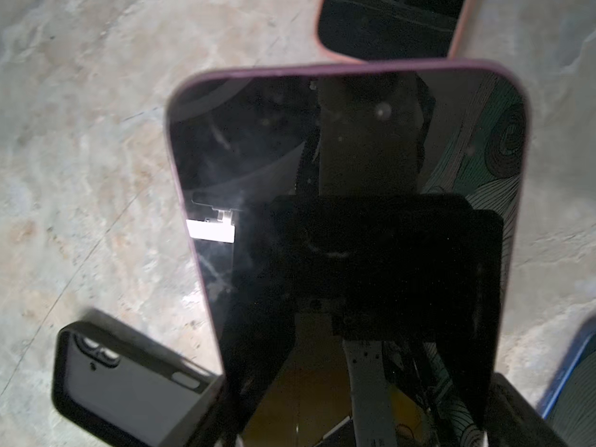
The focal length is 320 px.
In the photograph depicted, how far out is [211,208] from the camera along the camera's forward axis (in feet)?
0.245

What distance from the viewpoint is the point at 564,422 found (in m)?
0.148

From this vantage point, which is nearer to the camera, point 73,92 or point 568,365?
point 568,365

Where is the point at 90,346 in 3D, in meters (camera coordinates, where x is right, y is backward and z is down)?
(-0.146, -0.272, 0.083)

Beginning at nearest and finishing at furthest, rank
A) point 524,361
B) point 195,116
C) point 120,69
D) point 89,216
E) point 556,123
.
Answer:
point 195,116, point 556,123, point 524,361, point 120,69, point 89,216

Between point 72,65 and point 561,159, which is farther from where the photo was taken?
point 72,65

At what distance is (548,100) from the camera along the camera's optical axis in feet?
0.442

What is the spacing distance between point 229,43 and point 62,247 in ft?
0.606

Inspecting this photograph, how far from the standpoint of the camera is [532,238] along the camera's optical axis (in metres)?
0.147

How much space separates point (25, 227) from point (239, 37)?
0.209 meters

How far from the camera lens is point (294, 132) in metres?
0.066

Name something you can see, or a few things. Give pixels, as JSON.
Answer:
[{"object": "phone", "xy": [348, 174]}]

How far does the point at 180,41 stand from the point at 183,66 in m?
0.013

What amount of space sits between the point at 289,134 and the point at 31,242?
28.4 cm

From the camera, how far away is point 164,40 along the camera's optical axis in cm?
21.1

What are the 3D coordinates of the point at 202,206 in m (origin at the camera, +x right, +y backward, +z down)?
(-0.020, -0.075, -0.004)

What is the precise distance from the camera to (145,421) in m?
0.262

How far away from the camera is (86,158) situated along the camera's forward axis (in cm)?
24.7
